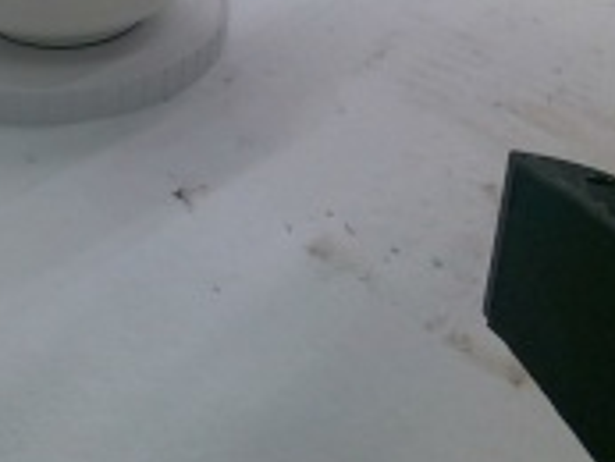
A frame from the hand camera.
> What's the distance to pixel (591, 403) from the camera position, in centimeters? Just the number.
9.5
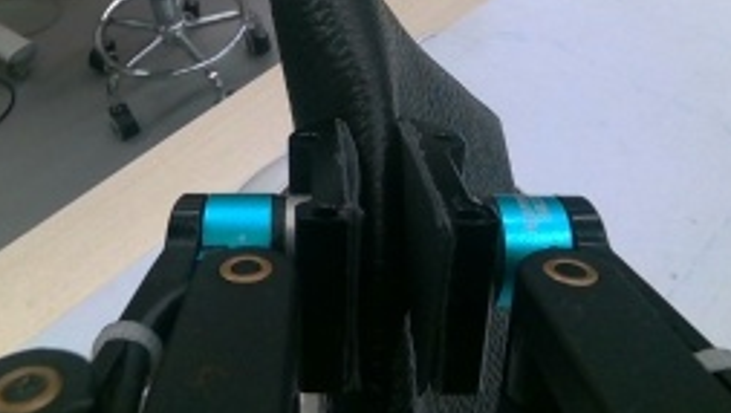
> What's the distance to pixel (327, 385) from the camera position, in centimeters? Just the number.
9.0
